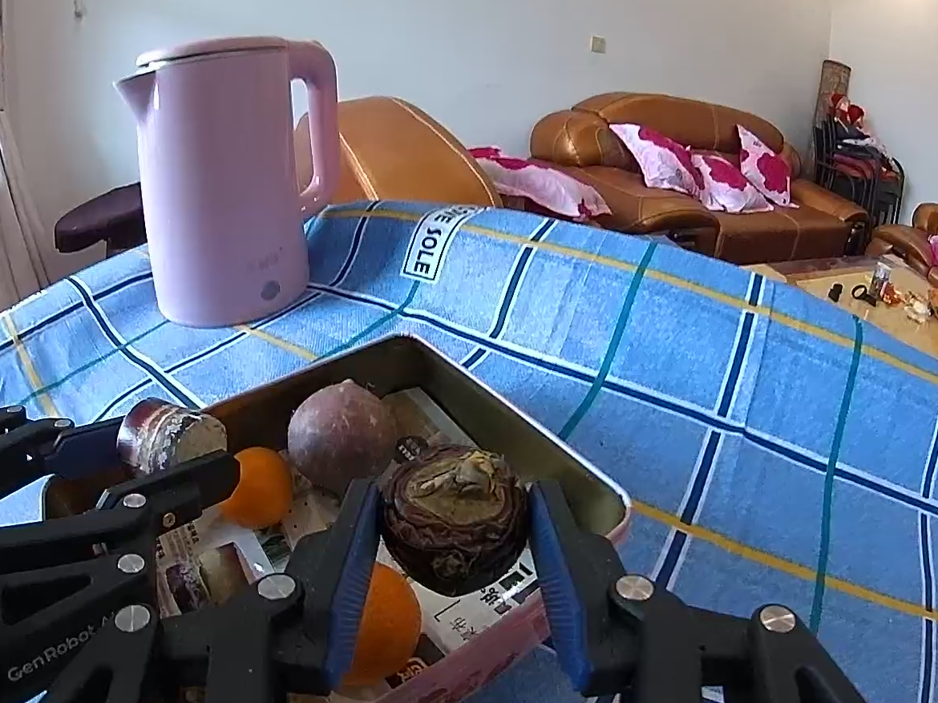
Pick the farther one: the pink kettle seen at <210, 104> or the blue checked cloth seen at <794, 455>. Reply in plain English.
The farther one is the pink kettle.
Pick the farther one: the wrinkled brown fruit seen at <454, 513> or the small brown round fruit seen at <339, 430>. Reply in plain English.
The farther one is the small brown round fruit.
Not the length, the width: how wide is the wrinkled brown fruit seen at <454, 513>? Reply in plain English.
I'd put it at 0.035 meters.
